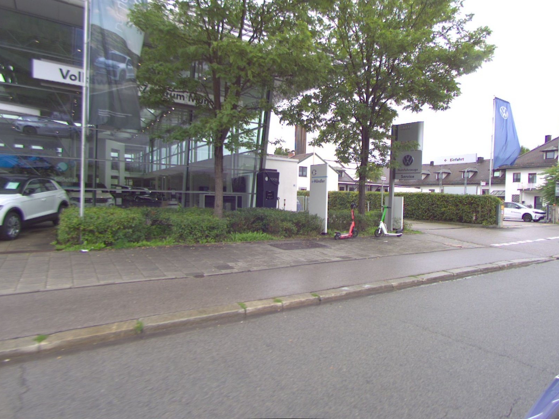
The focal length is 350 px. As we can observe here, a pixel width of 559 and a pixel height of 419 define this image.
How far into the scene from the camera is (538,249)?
39.0ft

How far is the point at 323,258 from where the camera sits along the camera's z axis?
8409mm

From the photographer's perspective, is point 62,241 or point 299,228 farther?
point 299,228

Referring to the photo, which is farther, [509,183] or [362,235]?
[509,183]

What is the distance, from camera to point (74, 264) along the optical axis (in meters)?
6.77

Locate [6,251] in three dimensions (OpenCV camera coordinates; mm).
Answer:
(-5766, 861, 7488)

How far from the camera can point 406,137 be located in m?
15.1

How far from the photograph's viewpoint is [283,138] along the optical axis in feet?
34.4

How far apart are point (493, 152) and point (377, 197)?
8.32 meters

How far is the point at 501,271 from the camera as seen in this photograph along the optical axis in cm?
799

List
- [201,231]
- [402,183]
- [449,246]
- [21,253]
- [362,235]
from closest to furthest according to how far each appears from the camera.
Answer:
[21,253] → [201,231] → [449,246] → [362,235] → [402,183]

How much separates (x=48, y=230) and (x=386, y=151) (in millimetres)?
11750

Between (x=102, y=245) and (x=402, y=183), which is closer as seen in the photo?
(x=102, y=245)

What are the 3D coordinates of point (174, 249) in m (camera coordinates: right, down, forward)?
(-2.62, 0.95, 8.78)

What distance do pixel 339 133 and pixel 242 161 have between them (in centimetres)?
617

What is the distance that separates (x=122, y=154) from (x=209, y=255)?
107ft

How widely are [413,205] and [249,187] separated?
11.7 meters

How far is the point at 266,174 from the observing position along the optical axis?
16.0 meters

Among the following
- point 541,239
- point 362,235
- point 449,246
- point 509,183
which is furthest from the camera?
point 509,183

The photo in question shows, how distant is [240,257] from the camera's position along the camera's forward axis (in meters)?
8.09

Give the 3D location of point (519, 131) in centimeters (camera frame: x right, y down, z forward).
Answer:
(1333, -419, 1888)

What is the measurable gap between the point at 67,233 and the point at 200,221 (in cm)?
313

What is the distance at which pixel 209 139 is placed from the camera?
1026 centimetres
